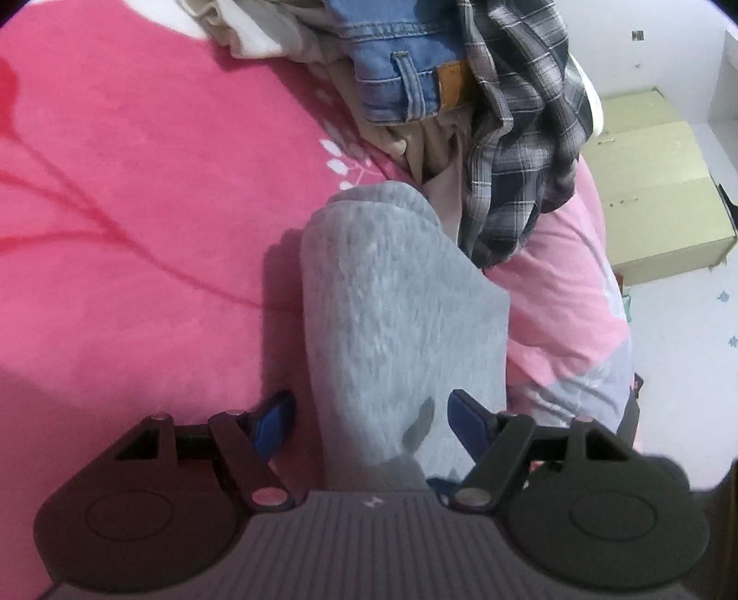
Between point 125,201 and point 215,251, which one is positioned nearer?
point 125,201

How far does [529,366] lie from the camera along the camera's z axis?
1.395 ft

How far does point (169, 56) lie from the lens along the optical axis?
0.109 m

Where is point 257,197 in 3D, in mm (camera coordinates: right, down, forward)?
(-52, -55, 149)

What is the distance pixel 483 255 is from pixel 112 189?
0.299m

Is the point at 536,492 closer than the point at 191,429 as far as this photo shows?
Yes

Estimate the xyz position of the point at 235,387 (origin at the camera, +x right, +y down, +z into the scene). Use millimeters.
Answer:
(-50, 27, 121)

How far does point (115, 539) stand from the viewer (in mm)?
37

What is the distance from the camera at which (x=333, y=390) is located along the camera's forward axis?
0.120 m

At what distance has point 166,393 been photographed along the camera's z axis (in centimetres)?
9.6

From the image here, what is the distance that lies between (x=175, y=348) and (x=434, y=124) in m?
0.251

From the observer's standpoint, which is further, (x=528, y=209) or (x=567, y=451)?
(x=528, y=209)

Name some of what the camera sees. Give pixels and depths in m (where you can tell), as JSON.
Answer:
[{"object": "grey garment", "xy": [397, 314]}, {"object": "pink floral bedspread", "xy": [139, 231], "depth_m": 0.097}, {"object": "cardboard box", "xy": [655, 185]}, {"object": "plaid shirt", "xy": [521, 139], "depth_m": 0.233}]

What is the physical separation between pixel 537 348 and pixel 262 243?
1.307 ft

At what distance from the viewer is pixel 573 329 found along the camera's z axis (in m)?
0.400

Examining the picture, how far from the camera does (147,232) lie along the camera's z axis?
100 mm

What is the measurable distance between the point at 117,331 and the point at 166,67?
12.3cm

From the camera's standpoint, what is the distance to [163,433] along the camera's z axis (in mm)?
76
